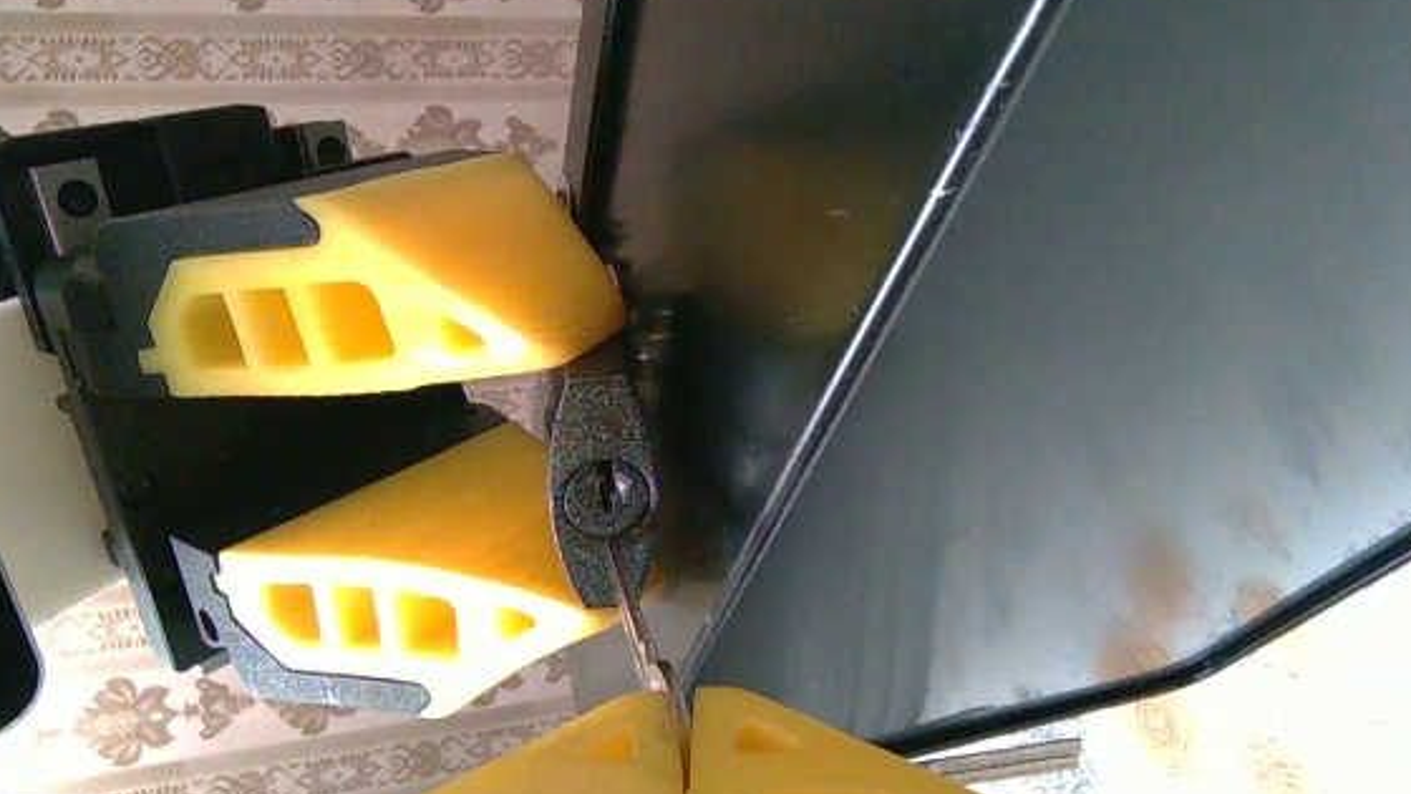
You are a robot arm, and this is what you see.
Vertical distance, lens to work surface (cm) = 21.5
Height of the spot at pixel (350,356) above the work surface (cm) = 21.3
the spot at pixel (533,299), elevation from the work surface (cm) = 19.2
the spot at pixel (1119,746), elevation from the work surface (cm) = 0.0
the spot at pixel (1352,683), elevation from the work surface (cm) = 0.0
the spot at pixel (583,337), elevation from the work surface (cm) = 18.6
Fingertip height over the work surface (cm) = 18.9
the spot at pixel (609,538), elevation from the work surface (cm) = 18.6
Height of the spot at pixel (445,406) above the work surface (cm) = 19.7
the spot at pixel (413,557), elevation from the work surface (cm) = 20.9
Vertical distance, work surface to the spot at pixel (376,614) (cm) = 21.5
